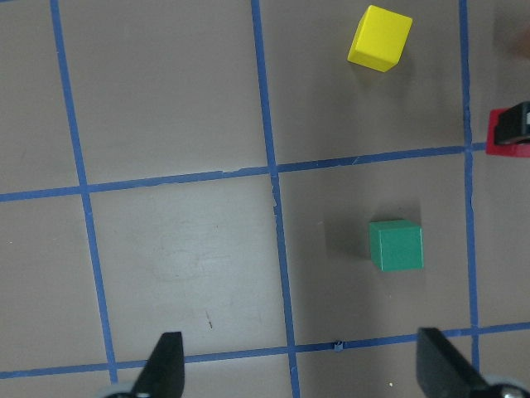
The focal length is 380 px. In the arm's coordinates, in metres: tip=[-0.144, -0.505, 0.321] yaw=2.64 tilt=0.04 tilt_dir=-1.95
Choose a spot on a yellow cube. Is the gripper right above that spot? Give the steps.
Yellow cube: at (382, 33)
Going straight down, the gripper lands at: (280, 225)
Error right in the picture ≈ 0.112 m
Error up in the picture ≈ 0.212 m
Picture right, in the arm's axes = (cos(yaw), sin(yaw)) = (cos(2.64), sin(2.64)) = (-0.877, 0.481)
Picture up, in the arm's axes = (-sin(yaw), cos(yaw)) = (-0.481, -0.877)
Move = error right · picture right + error up · picture up = 0.112 · (-0.877, 0.481) + 0.212 · (-0.481, -0.877) = (-0.200, -0.132) m
New position = tip + move = (-0.144, -0.505) + (-0.200, -0.132) = (-0.344, -0.637) m
Distance to move = √((-0.200)² + (-0.132)²) = 0.240 m
Lined up (within 0.02 m)? 0.240 ≥ 0.02, so no
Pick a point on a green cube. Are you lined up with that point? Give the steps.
Green cube: at (396, 246)
Going straight down, the gripper lands at: (280, 225)
Error right in the picture ≈ 0.130 m
Error up in the picture ≈ -0.020 m
Picture right, in the arm's axes = (cos(yaw), sin(yaw)) = (cos(2.64), sin(2.64)) = (-0.877, 0.481)
Picture up, in the arm's axes = (-sin(yaw), cos(yaw)) = (-0.481, -0.877)
Move = error right · picture right + error up · picture up = 0.130 · (-0.877, 0.481) + (-0.020) · (-0.481, -0.877) = (-0.104, 0.080) m
New position = tip + move = (-0.144, -0.505) + (-0.104, 0.080) = (-0.248, -0.425) m
Distance to move = √((-0.104)² + 0.080²) = 0.131 m
Lined up (within 0.02 m)? 0.131 ≥ 0.02, so no
